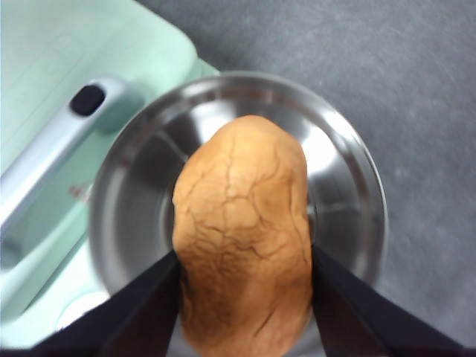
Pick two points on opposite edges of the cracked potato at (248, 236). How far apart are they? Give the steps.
Physical size ≈ 4.5 cm
Opposite edges: (172, 240), (309, 234)
Apparent size = sqrt((309 - 172)^2 + (240 - 234)^2) = 137 px
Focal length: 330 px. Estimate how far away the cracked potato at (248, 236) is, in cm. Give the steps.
Depth = focal length * physical size / apparent size = 330 * 4.5 / 137 = 10.8 cm
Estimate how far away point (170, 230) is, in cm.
21.3
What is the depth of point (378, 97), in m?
0.340
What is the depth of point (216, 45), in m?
0.349
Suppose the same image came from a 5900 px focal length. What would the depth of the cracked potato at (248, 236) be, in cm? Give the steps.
Depth = focal length * physical size / apparent size = 5900 * 4.5 / 137 = 193.8 cm
